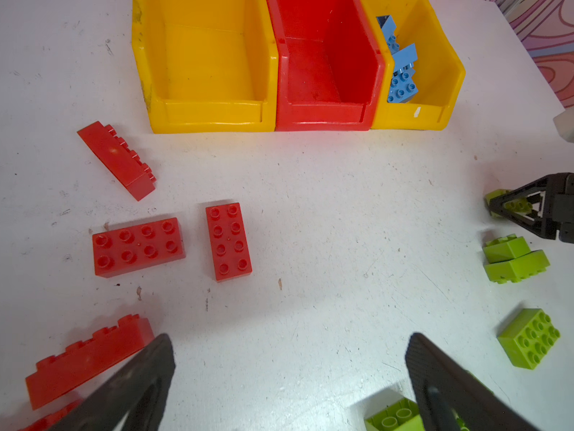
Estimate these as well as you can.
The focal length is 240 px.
Suppose the studs-up red brick at 224,216 gets packed so it sits right over the red lego at 116,156. In the photo, does the studs-up red brick at 224,216 move left or right? left
To make space for a caption beside the red lego at 116,156, away from the studs-up red brick at 224,216, should the image be padded on the left or right edge? left
